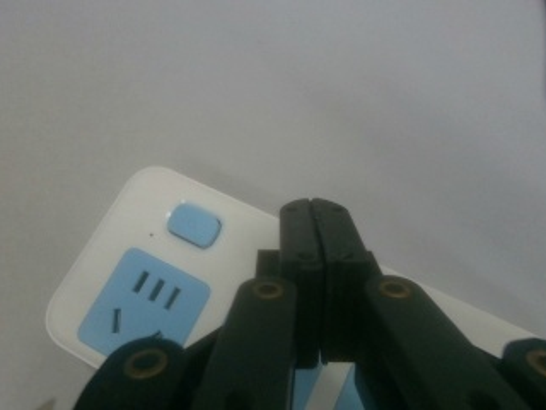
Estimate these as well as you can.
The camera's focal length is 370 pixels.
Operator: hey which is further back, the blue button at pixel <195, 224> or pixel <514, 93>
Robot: Pixel <514, 93>.
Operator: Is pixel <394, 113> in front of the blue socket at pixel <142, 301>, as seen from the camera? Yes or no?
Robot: No.
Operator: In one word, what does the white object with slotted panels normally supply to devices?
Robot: Electricity
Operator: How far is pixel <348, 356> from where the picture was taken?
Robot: 8.1 centimetres.
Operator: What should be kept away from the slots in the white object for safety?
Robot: Water and metal objects
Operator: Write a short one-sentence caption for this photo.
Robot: A black gripper with closed fingers hovers over a white and blue power strip on a pale surface.
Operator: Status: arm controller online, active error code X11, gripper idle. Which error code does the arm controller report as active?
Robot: The active error code is X11.
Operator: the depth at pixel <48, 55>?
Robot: 19.5 centimetres.
